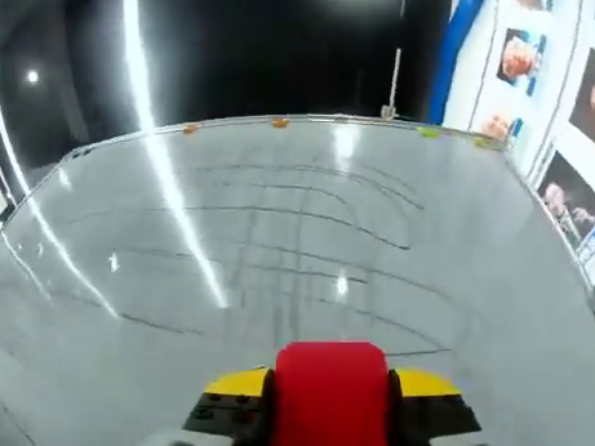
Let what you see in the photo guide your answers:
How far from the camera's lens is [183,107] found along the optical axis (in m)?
1.836

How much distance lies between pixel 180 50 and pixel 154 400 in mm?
2100

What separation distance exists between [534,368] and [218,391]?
0.561ft

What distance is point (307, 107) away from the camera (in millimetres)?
1799

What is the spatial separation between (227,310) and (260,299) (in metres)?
0.021

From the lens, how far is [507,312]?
0.128 metres

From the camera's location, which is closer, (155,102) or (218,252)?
(218,252)

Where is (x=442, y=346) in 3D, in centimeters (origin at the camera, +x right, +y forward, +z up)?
(7.8, 12.1, -6.7)

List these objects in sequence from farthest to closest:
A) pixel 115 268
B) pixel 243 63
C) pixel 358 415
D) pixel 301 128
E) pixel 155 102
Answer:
pixel 155 102, pixel 243 63, pixel 301 128, pixel 115 268, pixel 358 415

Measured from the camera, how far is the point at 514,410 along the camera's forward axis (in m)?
0.081

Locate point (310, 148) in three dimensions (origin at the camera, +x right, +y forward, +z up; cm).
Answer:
(1.4, 30.8, 8.7)

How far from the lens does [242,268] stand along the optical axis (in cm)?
17.8

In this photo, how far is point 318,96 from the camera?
1.731 meters

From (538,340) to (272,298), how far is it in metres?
0.175

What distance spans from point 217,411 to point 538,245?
0.862ft

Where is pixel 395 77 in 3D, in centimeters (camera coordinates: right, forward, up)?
(60.9, 152.5, 97.8)

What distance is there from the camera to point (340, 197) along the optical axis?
229 millimetres

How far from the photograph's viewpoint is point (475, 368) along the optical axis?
0.351ft

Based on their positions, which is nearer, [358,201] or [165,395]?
[165,395]

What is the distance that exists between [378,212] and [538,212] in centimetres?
18.7

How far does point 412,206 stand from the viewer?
0.706ft

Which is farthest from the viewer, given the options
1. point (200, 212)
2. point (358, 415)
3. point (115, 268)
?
point (200, 212)

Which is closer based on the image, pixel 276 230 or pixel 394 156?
pixel 276 230
